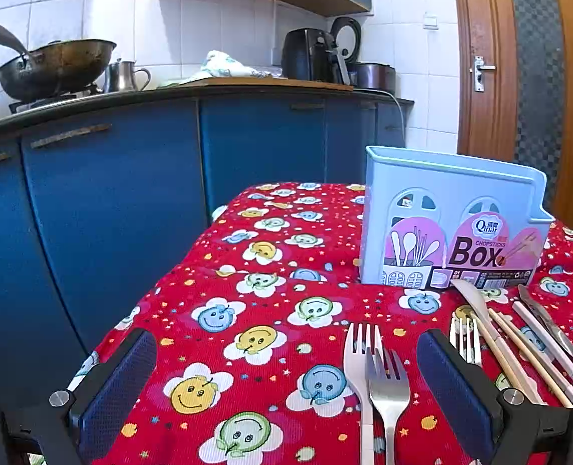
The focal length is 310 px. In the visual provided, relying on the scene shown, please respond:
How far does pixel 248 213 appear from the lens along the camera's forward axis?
41.1 cm

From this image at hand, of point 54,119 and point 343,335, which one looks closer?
point 343,335

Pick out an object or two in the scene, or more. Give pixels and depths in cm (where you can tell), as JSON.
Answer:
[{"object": "pale blue utensil box", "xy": [452, 219], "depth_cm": 21.9}, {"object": "steel knife", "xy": [568, 344]}, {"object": "red smiley tablecloth", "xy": [247, 350], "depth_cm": 19.0}, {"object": "white knife", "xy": [477, 299], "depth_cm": 20.4}]

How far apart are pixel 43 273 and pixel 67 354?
0.620 ft

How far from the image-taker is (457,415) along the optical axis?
70mm

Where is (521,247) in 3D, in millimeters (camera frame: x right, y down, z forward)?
(213, 12, 222)

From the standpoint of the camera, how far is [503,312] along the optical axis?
7.76 inches

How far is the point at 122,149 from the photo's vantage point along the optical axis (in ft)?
1.67

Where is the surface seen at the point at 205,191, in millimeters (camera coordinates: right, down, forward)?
(-184, -95, 690)

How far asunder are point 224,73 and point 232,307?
0.66 m

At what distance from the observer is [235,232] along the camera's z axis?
36.3 centimetres

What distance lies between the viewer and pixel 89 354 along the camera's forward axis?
0.53m

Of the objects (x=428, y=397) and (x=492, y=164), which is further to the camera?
(x=492, y=164)

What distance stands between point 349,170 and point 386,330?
3.329ft

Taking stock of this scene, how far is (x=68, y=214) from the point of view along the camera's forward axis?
0.46 m

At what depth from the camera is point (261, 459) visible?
11.7cm

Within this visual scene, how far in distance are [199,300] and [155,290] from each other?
1.77 inches

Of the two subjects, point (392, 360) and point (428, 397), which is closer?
point (428, 397)
